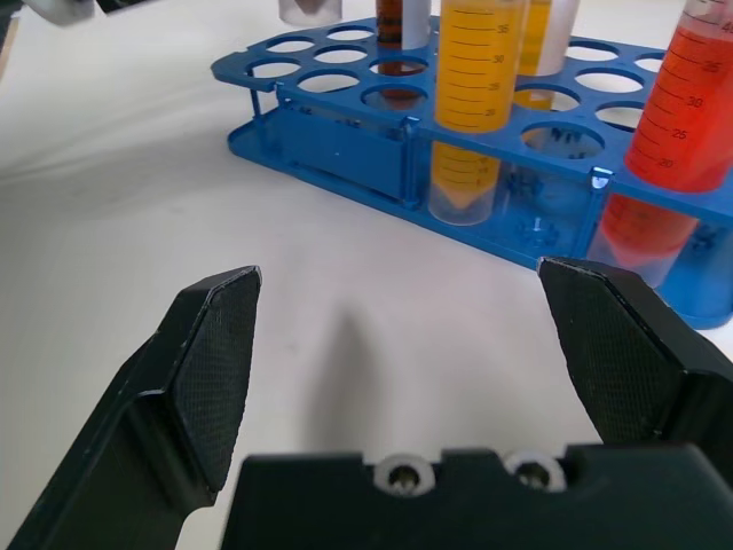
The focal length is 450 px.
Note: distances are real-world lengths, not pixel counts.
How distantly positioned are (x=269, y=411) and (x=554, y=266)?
0.089 meters

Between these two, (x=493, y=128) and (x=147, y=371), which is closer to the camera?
(x=147, y=371)

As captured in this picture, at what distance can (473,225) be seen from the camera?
0.192 meters

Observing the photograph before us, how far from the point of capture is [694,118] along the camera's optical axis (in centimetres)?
12.5

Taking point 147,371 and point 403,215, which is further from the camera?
point 403,215

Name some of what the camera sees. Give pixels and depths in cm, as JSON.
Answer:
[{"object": "red tube", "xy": [676, 115], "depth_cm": 12.8}, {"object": "yellow tube", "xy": [472, 80], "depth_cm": 15.5}, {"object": "rack", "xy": [345, 138], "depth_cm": 19.2}]

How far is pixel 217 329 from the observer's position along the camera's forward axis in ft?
0.250

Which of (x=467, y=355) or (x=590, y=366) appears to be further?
(x=467, y=355)

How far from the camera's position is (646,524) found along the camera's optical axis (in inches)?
1.67

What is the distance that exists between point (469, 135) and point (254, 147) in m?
0.125

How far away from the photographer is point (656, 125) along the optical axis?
0.439 ft

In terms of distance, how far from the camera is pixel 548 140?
0.569 ft

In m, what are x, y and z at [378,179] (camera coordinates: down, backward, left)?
(-0.041, -0.195, -0.007)

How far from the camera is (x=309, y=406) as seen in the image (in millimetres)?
136

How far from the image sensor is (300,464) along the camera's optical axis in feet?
0.167

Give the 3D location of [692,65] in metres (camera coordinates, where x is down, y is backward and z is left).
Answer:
(-0.056, -0.121, -0.088)

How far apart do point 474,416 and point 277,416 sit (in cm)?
5.8
